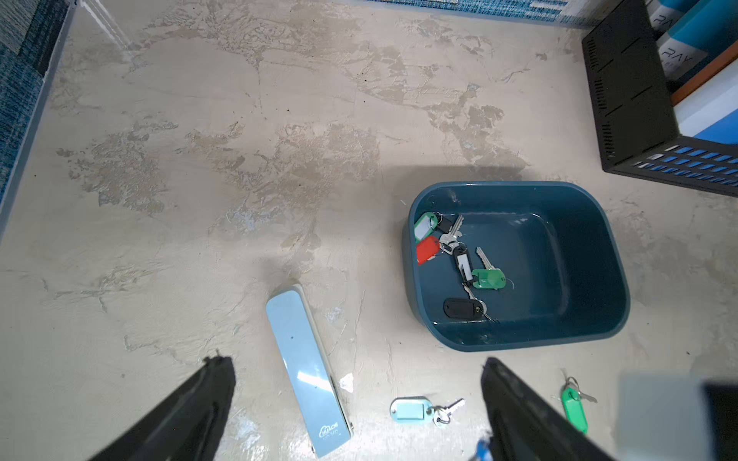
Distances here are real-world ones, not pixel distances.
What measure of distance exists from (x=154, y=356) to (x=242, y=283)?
0.346 feet

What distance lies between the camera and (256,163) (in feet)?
1.100

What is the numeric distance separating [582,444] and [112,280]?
0.387 m

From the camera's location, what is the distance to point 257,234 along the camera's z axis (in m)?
0.312

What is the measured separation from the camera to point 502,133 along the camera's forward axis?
396mm

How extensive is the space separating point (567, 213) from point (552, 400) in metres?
0.214

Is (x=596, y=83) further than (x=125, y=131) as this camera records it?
Yes

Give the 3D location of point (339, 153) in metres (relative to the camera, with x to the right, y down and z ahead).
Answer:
(-0.025, -0.089, 0.353)

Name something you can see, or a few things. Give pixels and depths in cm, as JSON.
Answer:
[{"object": "pale blue stapler", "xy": [308, 367], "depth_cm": 22.9}, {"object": "storage box", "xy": [559, 255], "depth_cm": 35.2}, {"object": "red tag", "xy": [428, 249], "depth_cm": 32.5}]

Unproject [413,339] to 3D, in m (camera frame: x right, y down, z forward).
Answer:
(0.065, 0.127, 0.303)

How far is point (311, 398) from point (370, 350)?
0.088 metres

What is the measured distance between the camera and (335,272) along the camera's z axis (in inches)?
12.24

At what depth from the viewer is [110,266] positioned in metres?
0.284

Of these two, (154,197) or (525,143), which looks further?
(525,143)

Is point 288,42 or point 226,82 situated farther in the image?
point 288,42

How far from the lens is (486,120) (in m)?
0.398

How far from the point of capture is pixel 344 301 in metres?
0.304

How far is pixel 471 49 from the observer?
0.433 metres
